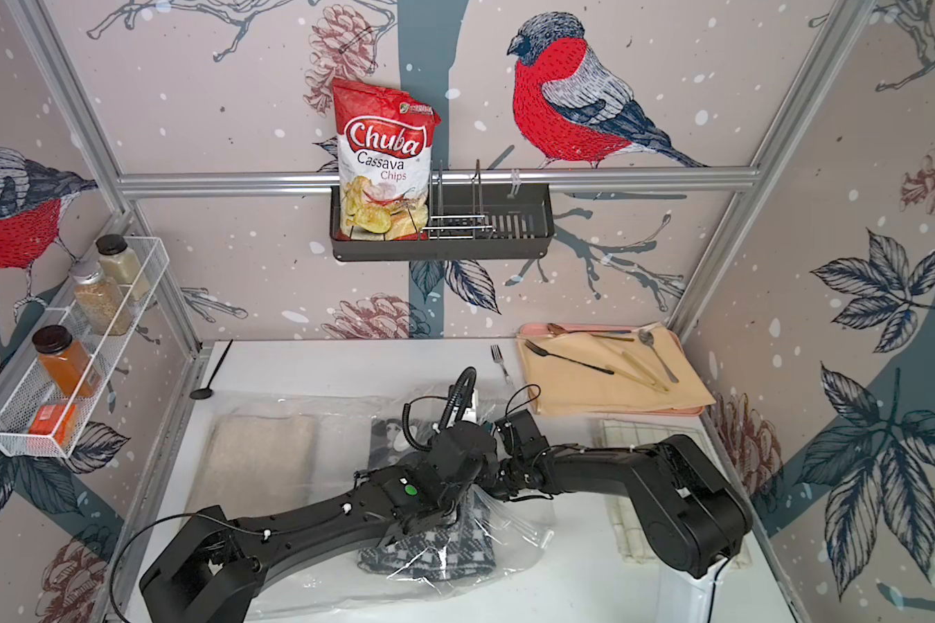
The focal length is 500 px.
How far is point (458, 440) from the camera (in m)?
0.601
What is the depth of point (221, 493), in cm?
92.6
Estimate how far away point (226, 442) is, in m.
1.015
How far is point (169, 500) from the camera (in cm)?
97.4
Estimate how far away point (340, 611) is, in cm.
83.4
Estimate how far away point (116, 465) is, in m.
0.977
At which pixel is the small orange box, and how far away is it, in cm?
(61, 417), 65.2 cm
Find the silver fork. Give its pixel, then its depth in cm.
(496, 354), 120.5 cm
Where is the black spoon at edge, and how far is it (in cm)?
(204, 393), 114.1 cm
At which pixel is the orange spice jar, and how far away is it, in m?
(66, 365), 0.682 m
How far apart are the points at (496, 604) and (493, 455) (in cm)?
36.4
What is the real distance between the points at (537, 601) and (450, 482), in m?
0.370
